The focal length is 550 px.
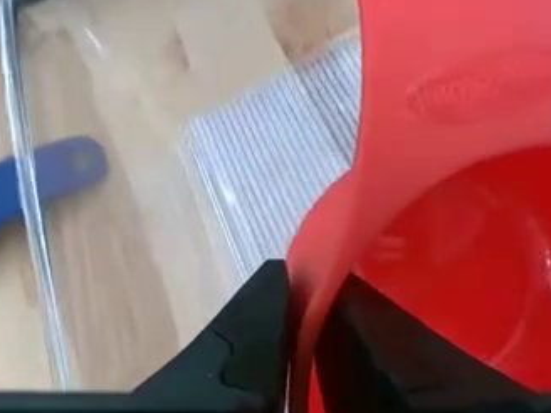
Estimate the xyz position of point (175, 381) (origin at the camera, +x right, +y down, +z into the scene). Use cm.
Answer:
(-1.1, 2.0, 6.1)

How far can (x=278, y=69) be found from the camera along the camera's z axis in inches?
10.23

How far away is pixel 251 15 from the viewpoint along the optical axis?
27.8 centimetres

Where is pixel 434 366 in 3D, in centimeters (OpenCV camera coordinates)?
(1.9, 1.9, 6.6)

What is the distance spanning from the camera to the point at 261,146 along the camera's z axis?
0.246 metres

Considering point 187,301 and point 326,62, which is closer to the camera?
point 187,301

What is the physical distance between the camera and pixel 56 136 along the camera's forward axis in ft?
0.933

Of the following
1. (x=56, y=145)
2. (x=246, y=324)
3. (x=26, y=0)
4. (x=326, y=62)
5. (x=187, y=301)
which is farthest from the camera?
(x=26, y=0)

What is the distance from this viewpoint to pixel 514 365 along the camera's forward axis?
0.426 ft

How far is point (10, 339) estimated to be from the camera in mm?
246

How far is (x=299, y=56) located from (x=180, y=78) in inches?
2.45

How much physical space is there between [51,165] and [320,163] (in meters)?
0.142

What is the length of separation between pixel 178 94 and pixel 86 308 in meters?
0.111

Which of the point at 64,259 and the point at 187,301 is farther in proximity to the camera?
the point at 64,259

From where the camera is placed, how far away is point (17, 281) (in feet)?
0.843

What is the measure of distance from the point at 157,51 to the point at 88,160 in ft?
0.227

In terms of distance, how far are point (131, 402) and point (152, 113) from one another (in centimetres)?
24.9

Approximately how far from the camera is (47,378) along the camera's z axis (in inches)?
9.17

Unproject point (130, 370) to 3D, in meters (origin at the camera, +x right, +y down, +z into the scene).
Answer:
(-0.060, 0.067, 0.223)

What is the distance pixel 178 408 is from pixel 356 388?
0.050 m

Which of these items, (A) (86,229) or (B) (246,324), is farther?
(A) (86,229)

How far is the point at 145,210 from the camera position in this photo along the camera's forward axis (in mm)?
250

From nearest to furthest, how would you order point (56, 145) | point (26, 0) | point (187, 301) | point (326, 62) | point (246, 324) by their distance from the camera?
1. point (246, 324)
2. point (187, 301)
3. point (326, 62)
4. point (56, 145)
5. point (26, 0)
